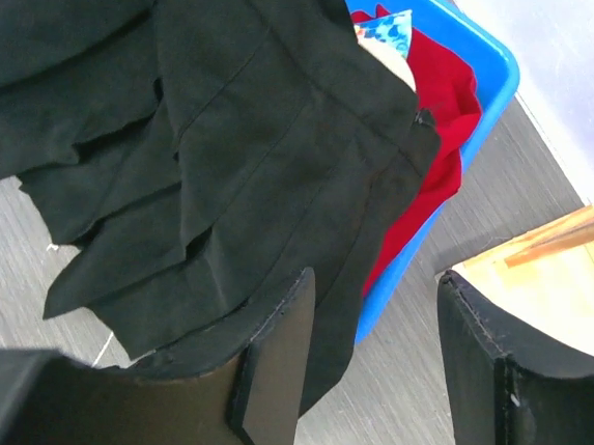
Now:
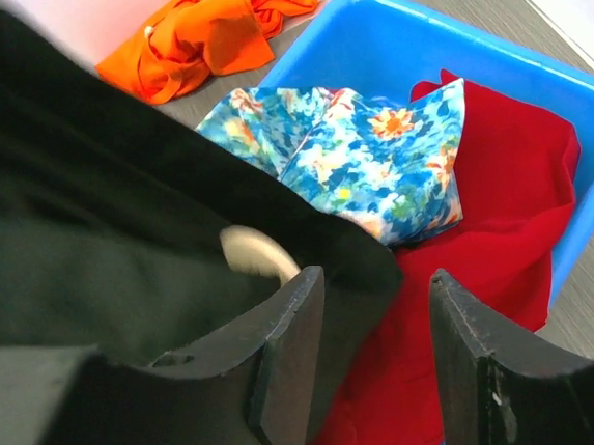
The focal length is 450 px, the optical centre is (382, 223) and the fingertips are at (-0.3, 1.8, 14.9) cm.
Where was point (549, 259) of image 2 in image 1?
[460, 153]
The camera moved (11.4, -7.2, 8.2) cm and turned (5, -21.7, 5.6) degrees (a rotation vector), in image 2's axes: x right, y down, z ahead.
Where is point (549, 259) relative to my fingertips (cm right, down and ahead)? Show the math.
In image 1: (460, 153)
Lens distortion: small
Corrected for the turn = (460, 153) rotated by (-5, 21.7, -5.6) degrees = (649, 168)
Parallax in x = 649 - 549 = 100 px
Pixels from centre = 649 - 382 = 267 px
Depth = (focal length * move right - pixels from centre * move ahead) / parallax = (450 * 11.4 - 267 * 8.2) / 100 = (5130 - 2189.4) / 100 = 2940.6 / 100 = 29.4 cm
Right of the camera = (x - centre x) * depth / focal length = (549 - 382) * 29.4 / 450 = 10.9 cm
Down from the camera = (y - centre y) * depth / focal length = (259 - 223) * 29.4 / 450 = 2.4 cm
From the fingertips = (right, down, depth) - fingertips = (10.9, 2.4, 29.4) - (-0.3, 1.8, 14.9) = (11.2, 0.6, 14.5) cm
If I closed now, would that point be between the fingertips? no
